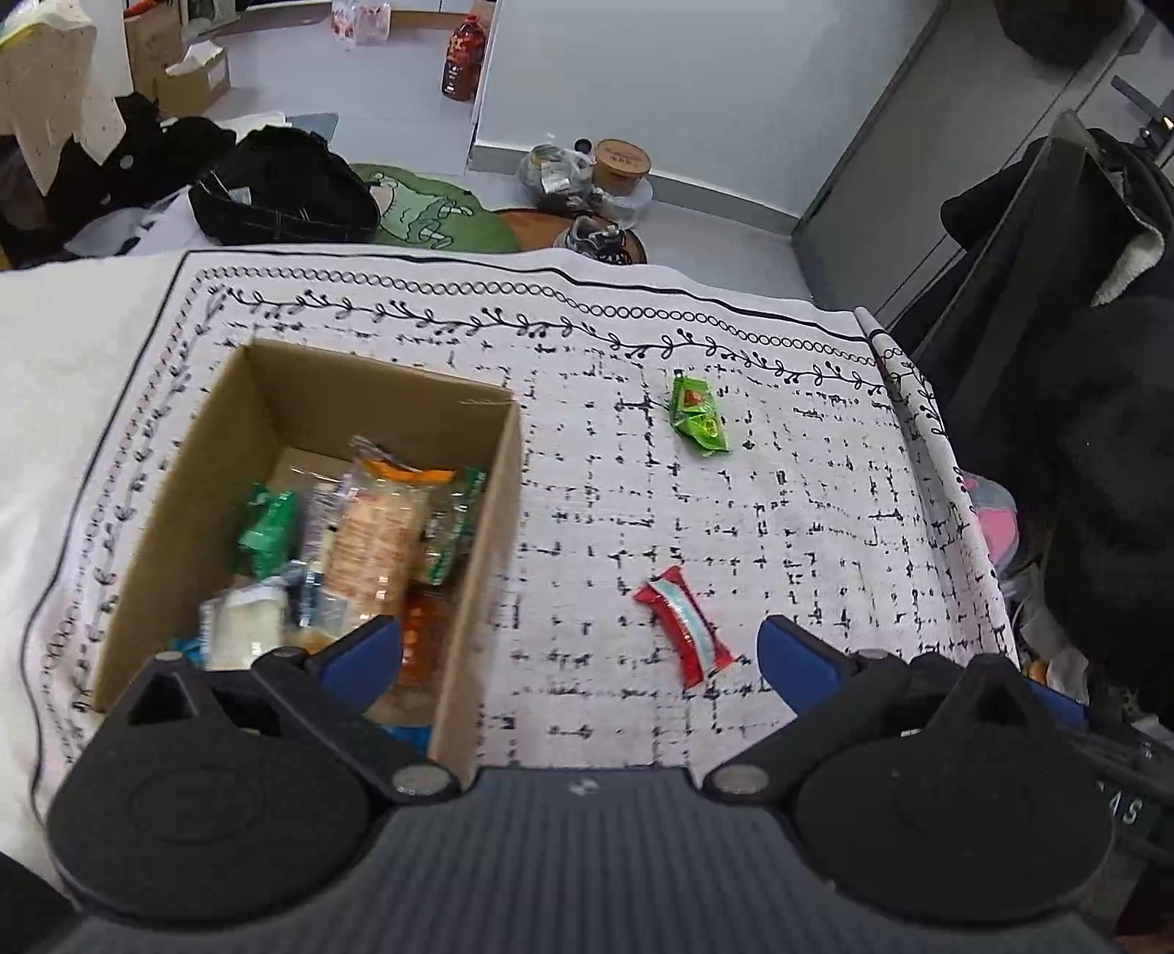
Is the small green packet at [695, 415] narrow enough to fit in a gripper that opens to 6 centimeters?
A) Yes B) No
Answer:
A
Is the small green packet found to the left or right of the box at [283, 412] in this wrist-cam image?
A) right B) left
Answer:
A
